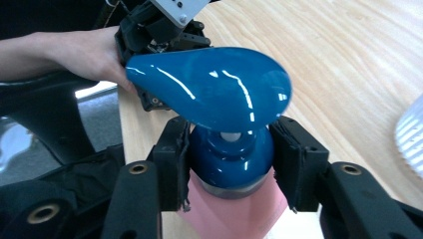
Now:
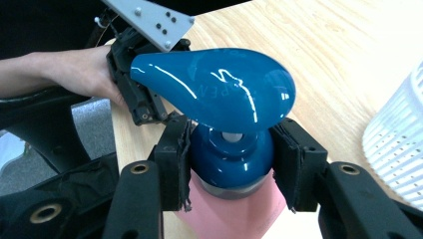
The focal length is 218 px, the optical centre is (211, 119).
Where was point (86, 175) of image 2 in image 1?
[90, 166]
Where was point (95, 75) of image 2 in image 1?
[102, 56]
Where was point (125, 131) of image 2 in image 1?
[132, 120]
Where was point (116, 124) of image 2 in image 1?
[123, 112]
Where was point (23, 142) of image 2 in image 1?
[29, 135]
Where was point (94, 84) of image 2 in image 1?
[101, 66]
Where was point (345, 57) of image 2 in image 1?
[370, 45]
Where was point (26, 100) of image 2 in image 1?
[29, 84]
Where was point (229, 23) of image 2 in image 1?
[243, 10]
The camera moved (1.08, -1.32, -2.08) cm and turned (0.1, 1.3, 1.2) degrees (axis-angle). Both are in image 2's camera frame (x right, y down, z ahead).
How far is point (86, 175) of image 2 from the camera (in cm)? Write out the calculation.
Same point in image 1: (90, 166)
Lens distortion: small
With the camera's turn undone = (90, 166) rotated by (-0.1, -1.3, -1.2) degrees = (84, 170)
Disparity in y = 170 - 175 = -5 px, too small to triangulate
Depth ≈ 32.5 cm
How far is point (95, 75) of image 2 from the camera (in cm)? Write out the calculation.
Same point in image 1: (102, 56)
Lens distortion: small
With the camera's turn undone = (102, 56) rotated by (-0.1, -1.3, -1.2) degrees = (94, 58)
Disparity in y = 58 - 75 = -17 px
Pixels from centre = 58 - 119 = -61 px
Depth = (focal length · move down - pixels from centre · move ahead) / disparity = (218 · (-1.32) - (-61) · (-2.08)) / (-17) = (-287.76 - 126.88) / (-17) = -414.64 / (-17) = 24.4 cm
